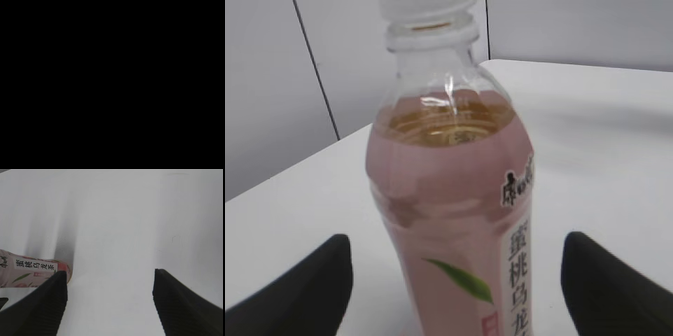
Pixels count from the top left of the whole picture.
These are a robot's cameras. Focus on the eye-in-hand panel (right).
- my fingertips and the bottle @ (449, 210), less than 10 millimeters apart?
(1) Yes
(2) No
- 2
